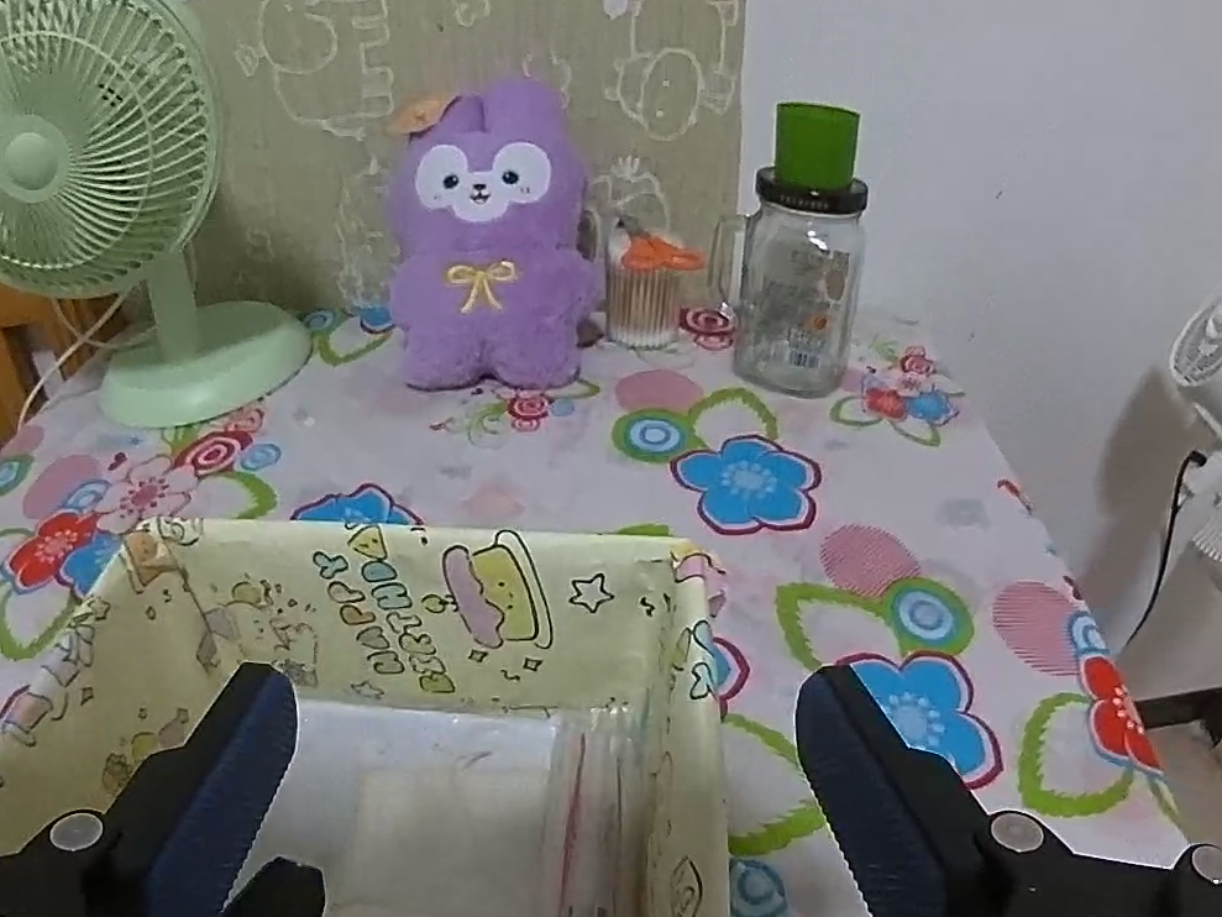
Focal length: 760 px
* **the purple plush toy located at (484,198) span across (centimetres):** 12
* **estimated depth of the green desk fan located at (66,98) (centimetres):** 32
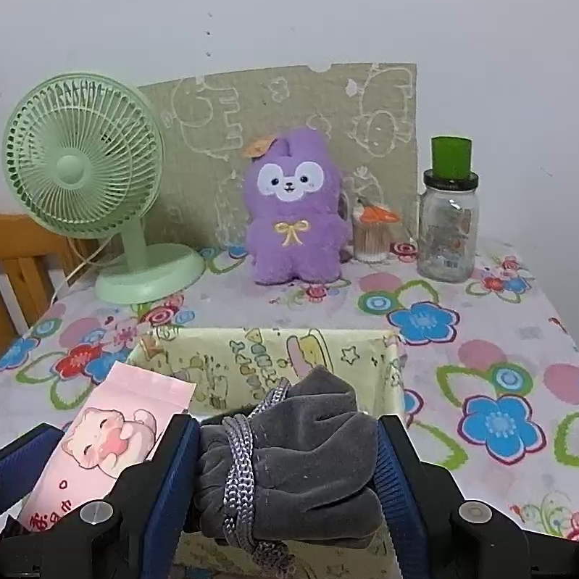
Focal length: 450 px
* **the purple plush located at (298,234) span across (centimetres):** 12
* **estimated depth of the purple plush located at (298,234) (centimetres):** 58
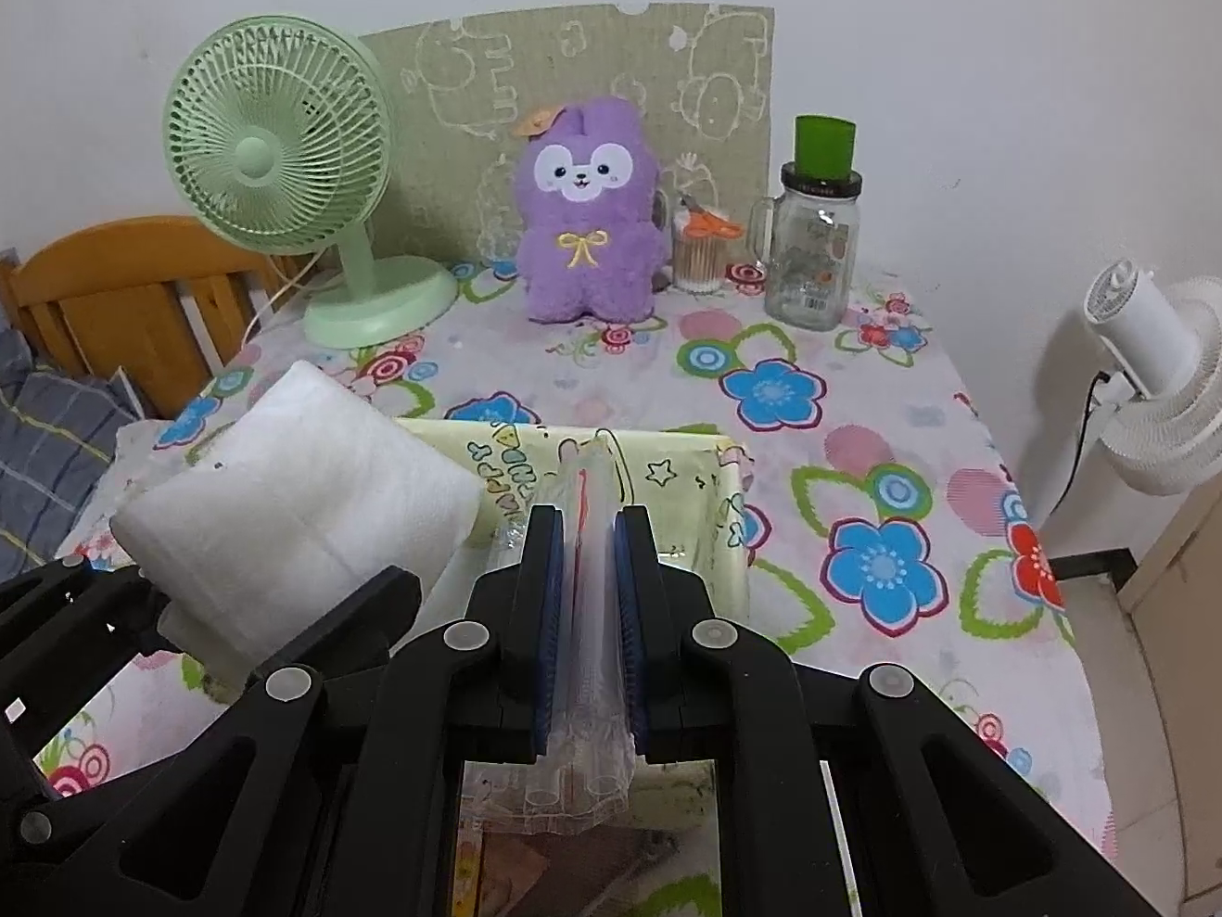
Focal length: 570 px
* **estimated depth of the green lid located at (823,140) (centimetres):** 40
